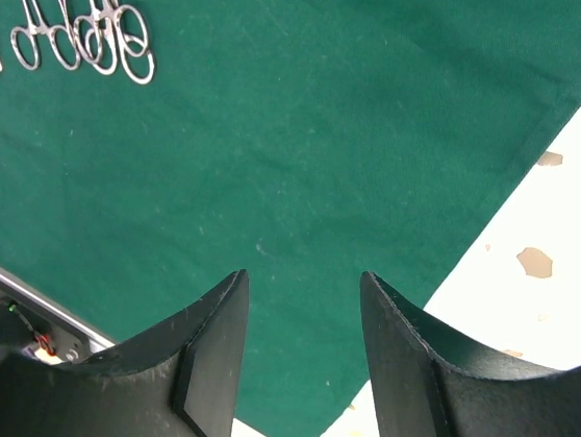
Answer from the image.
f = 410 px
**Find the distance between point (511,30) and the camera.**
I'd estimate 16.8 centimeters.

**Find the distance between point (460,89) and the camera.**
I'd estimate 18.7 centimeters.

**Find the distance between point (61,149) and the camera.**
I'd estimate 33.5 centimeters.

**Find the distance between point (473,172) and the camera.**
I'd estimate 20.1 centimeters.

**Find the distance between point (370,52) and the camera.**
I'd estimate 19.8 centimeters.

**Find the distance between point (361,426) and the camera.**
I'd estimate 33.8 centimeters.

